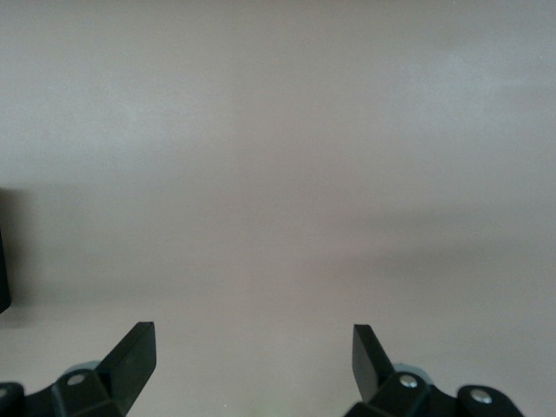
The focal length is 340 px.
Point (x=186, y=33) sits five hundred thirty-eight millimetres from the camera.
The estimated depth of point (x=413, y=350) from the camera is six hundred thirty-six millimetres.
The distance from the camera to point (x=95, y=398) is one hundred one millimetres.
